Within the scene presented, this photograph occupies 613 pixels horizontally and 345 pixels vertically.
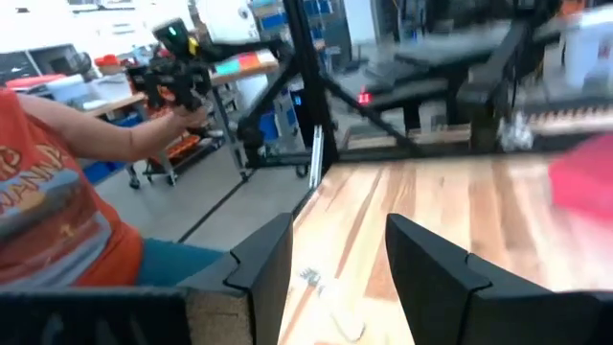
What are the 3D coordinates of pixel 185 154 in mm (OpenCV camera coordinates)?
(-1470, -234, 3619)

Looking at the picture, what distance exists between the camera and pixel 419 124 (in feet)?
3.52

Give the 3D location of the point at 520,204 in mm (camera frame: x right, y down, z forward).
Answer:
(346, 49, 504)

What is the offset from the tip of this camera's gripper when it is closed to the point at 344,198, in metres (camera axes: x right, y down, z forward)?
(0.062, 0.033, 0.555)

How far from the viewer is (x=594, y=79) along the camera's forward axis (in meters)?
2.93

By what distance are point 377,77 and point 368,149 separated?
0.55m

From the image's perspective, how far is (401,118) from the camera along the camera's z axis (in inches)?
42.19

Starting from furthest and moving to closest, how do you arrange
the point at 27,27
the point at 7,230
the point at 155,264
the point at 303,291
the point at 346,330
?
the point at 27,27 → the point at 155,264 → the point at 7,230 → the point at 303,291 → the point at 346,330

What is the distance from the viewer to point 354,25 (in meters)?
4.98

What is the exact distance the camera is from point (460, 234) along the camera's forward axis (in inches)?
18.88

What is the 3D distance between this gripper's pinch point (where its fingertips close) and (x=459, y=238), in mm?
430

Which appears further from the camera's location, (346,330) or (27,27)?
(27,27)

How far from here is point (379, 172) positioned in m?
0.73

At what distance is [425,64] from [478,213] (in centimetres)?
76.4

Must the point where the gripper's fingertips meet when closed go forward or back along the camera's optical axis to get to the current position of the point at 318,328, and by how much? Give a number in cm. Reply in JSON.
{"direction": "forward", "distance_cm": 28.5}

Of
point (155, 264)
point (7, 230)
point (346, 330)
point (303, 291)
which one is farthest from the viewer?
point (155, 264)

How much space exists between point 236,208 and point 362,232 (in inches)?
82.77

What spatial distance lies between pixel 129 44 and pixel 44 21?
0.87 metres

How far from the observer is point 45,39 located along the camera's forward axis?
3491mm

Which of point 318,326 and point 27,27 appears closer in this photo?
point 318,326

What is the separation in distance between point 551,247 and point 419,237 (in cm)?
44.8

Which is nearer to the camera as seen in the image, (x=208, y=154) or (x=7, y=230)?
(x=7, y=230)

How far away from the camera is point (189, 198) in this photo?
9.516 ft

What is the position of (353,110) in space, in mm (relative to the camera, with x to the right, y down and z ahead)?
(103, -151, 729)

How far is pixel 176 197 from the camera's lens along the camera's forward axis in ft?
9.86

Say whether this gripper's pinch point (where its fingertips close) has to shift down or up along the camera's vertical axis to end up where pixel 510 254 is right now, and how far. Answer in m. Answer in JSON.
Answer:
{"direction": "down", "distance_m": 0.091}

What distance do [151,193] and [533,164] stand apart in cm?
347.0
